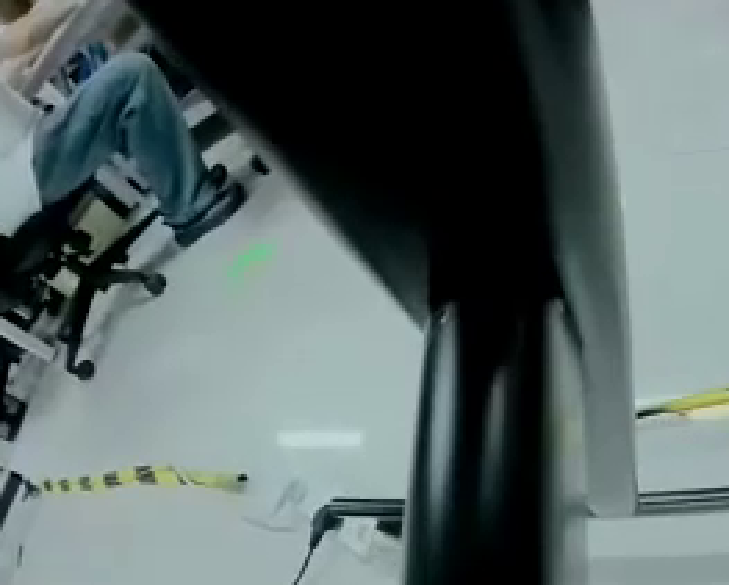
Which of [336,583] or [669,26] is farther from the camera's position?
[669,26]

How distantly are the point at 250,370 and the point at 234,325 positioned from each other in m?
0.171

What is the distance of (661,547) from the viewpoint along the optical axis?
0.933ft

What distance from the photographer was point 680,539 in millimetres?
277

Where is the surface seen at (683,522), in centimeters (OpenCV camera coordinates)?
(30.1, 21.8, 28.5)

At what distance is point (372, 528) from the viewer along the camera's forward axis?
1.523 feet

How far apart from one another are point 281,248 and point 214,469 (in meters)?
0.527

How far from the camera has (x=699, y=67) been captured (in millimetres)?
714

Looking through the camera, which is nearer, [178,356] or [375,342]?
[375,342]

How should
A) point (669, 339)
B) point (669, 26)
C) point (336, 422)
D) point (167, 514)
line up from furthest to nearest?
point (669, 26)
point (167, 514)
point (336, 422)
point (669, 339)

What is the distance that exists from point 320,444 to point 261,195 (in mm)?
919

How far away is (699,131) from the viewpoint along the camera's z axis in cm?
59.6

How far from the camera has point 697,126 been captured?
0.607m

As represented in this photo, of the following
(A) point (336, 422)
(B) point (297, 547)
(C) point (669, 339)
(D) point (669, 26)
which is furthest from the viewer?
(D) point (669, 26)

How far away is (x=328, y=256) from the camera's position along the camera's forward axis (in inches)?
36.40

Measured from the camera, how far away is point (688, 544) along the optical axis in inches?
10.60

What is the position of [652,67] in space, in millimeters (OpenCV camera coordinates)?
(588, -552, 787)

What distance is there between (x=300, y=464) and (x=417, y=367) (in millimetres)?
233

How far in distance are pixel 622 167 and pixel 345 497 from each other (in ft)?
2.243

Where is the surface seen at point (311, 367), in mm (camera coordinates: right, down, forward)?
(-92, 125, 741)

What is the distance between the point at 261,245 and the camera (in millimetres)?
1137

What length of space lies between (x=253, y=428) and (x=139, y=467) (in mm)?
393

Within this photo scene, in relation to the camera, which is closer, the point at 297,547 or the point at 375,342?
the point at 297,547
